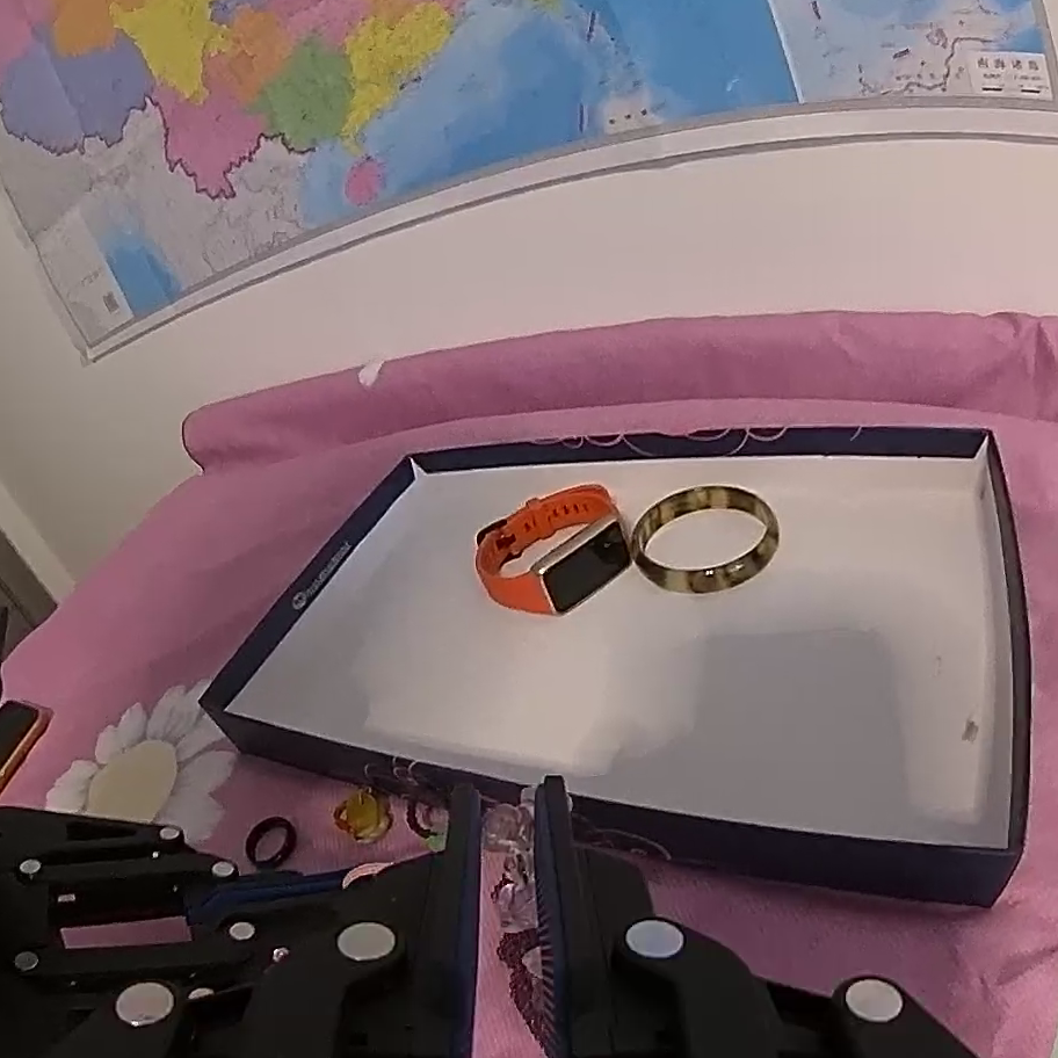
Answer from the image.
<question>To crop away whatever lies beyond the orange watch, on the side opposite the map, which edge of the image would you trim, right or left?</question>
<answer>right</answer>
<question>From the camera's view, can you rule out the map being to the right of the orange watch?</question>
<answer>yes</answer>
